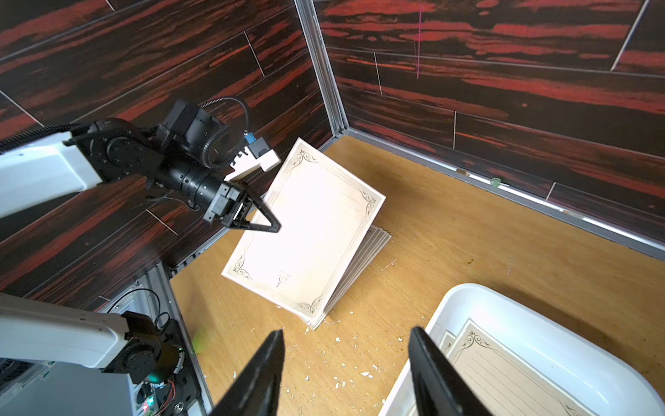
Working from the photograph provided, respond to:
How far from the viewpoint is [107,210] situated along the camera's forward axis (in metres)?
0.600

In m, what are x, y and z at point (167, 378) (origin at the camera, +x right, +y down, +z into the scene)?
(-0.327, 0.315, 0.489)

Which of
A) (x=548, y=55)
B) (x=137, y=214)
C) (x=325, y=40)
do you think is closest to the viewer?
(x=548, y=55)

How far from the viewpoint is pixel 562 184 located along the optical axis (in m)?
0.468

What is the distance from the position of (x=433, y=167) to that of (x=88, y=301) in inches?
38.93

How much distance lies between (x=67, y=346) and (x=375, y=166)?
70.0cm

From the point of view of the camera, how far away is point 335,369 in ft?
1.413

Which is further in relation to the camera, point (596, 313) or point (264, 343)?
point (596, 313)

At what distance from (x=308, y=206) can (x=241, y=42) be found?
485 millimetres

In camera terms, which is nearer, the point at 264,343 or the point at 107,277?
the point at 264,343

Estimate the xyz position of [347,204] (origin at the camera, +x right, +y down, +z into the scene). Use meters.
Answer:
(0.028, -0.005, 0.433)

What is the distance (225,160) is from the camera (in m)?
0.382

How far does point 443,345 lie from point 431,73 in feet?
1.687

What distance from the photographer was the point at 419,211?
1.914ft

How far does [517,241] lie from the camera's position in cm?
47.3

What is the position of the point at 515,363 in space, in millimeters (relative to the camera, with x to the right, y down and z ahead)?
(282, 224, 361)

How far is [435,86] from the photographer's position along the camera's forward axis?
539 millimetres

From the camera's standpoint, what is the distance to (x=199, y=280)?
0.651 m

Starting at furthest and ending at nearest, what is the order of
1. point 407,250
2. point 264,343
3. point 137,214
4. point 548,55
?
point 137,214 → point 407,250 → point 548,55 → point 264,343

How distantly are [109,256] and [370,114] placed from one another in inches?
32.43

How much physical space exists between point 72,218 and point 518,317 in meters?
0.912

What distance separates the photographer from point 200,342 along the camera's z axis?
542 mm

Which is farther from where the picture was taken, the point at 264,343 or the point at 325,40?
the point at 325,40
